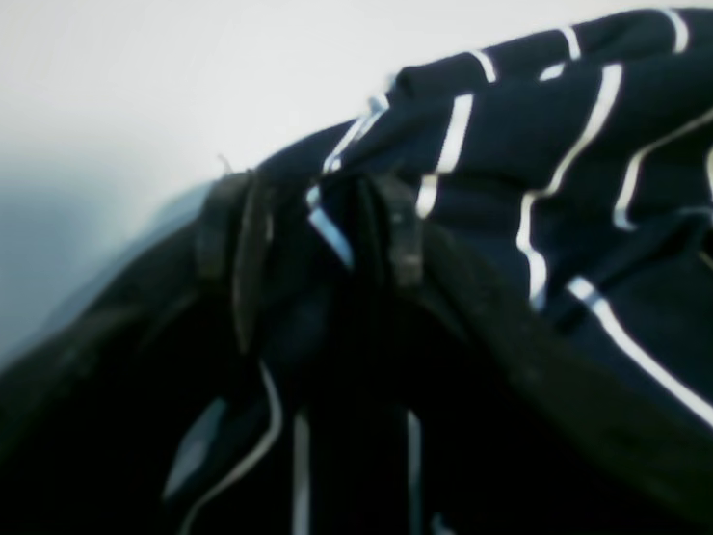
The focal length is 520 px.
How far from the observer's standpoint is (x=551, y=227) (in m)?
0.12

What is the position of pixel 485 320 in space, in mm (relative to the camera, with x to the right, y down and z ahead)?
(17, 7, 72)

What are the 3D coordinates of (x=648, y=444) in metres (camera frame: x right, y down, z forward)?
(0.030, 0.018, 0.057)

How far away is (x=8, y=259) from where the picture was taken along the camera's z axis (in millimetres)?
97

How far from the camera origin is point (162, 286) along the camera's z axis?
7.7cm

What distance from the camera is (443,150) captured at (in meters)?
0.11

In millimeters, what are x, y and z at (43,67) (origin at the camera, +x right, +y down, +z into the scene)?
(-61, -39, 95)

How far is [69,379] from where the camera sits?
6.1cm

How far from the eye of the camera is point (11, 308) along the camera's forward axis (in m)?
0.10

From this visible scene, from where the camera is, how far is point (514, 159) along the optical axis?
11.8cm

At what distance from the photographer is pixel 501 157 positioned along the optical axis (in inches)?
4.60

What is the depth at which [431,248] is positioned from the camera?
0.273ft
